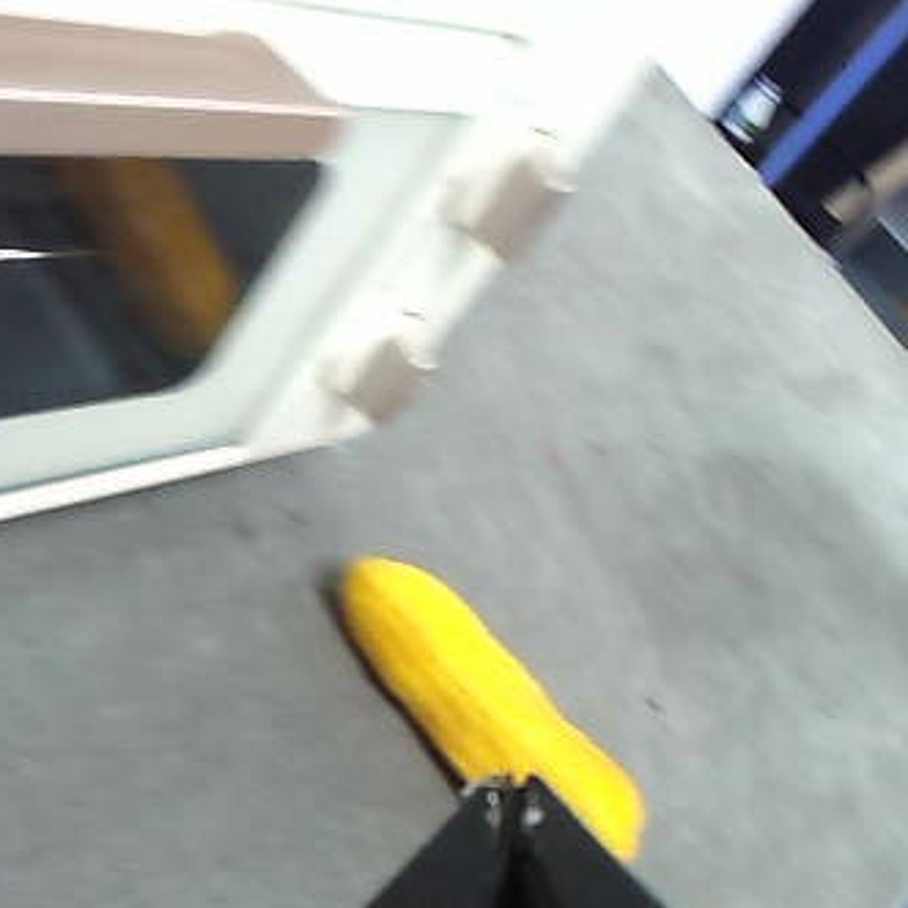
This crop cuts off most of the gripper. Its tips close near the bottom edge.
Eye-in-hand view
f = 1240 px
how far till the fingertips are even with the corn at <478, 695>
Answer: ~25.9 centimetres.
From the wrist camera view, is the corn at <478, 695> on the gripper's left side?
Answer: Yes.
